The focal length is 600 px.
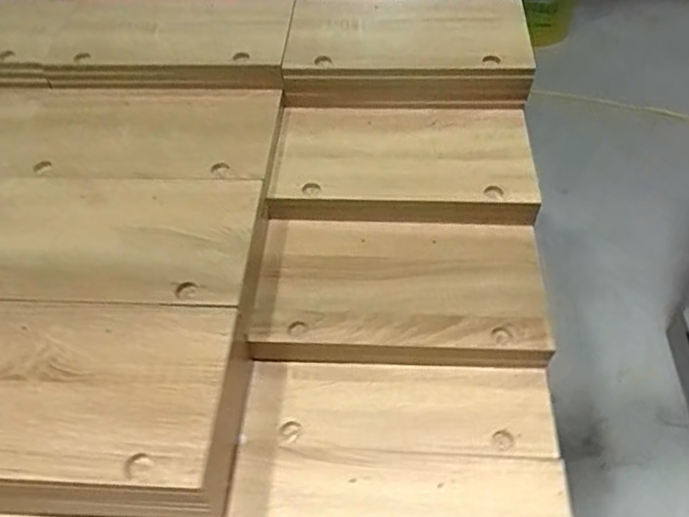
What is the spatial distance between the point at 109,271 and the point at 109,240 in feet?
0.178

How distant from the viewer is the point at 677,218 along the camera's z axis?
5.034 feet

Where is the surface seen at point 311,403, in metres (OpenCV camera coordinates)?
(-0.040, 0.177, 0.732)

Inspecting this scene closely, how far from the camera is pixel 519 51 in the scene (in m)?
0.886

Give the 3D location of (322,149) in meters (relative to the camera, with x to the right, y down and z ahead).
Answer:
(-0.032, -0.164, 0.897)

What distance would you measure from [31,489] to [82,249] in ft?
0.977

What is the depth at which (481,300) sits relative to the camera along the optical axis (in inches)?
29.41

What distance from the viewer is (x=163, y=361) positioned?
64.2 centimetres

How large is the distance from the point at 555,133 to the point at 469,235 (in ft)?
3.155

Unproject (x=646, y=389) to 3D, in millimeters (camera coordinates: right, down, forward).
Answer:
(666, 288, 1323)

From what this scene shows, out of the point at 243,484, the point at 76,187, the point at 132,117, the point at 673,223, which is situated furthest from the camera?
the point at 673,223

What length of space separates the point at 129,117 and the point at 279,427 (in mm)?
597

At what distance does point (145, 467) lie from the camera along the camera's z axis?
1.876 ft

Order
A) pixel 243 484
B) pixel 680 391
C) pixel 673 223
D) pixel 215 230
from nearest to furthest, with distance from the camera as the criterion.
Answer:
pixel 243 484 → pixel 215 230 → pixel 680 391 → pixel 673 223

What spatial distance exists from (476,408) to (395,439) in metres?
0.102

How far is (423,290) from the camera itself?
0.763 m

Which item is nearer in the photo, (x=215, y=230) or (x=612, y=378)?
(x=215, y=230)

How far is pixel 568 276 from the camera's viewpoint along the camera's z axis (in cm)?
151.1

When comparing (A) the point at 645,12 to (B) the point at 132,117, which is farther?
(A) the point at 645,12

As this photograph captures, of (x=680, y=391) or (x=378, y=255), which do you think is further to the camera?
(x=680, y=391)

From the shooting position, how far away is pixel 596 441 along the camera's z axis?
1238 millimetres

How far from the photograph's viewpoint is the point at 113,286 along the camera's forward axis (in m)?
0.715

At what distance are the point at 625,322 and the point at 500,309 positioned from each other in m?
0.853
